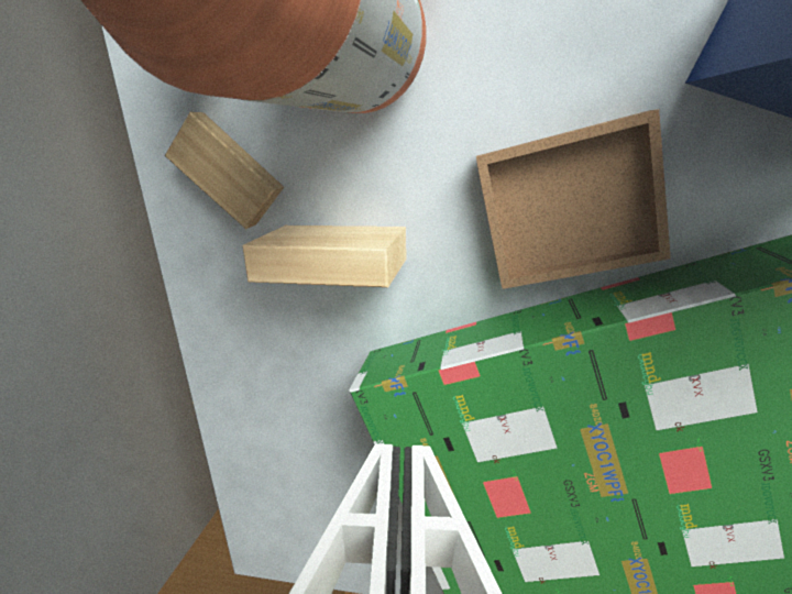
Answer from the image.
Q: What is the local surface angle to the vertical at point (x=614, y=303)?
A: roughly 0 degrees
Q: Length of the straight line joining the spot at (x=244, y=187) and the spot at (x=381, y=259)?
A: roughly 0.089 m
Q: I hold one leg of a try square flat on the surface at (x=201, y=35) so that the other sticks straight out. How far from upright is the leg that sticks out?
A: roughly 62 degrees
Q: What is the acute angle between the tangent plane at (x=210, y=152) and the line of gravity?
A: roughly 90 degrees
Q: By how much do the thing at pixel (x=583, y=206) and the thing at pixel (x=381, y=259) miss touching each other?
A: roughly 0.042 m
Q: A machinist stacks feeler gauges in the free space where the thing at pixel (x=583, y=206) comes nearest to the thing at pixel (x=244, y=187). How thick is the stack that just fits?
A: roughly 0.100 m
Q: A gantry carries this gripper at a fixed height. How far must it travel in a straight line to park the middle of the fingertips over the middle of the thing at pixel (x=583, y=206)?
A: roughly 0.072 m
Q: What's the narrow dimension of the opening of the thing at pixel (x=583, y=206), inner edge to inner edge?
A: roughly 0.055 m
